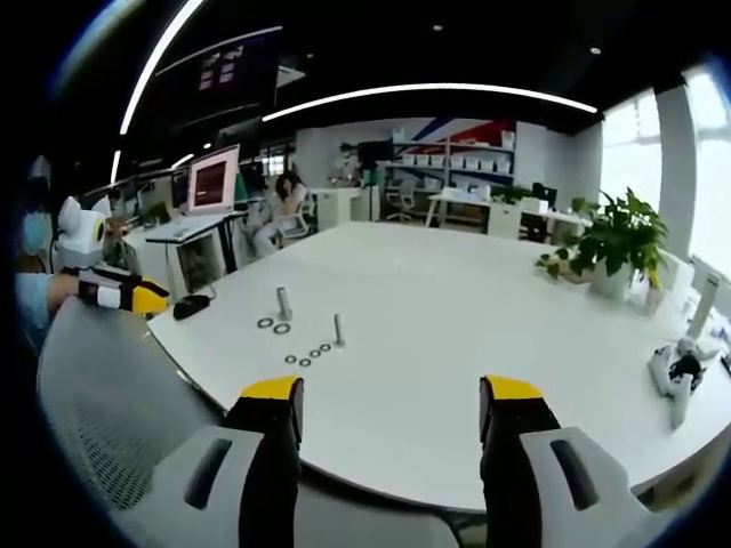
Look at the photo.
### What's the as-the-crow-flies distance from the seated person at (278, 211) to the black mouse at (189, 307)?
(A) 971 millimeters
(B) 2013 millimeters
B

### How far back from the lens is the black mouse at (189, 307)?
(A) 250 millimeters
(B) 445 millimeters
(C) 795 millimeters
B

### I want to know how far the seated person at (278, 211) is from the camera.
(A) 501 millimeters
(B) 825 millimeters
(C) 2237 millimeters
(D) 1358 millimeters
C

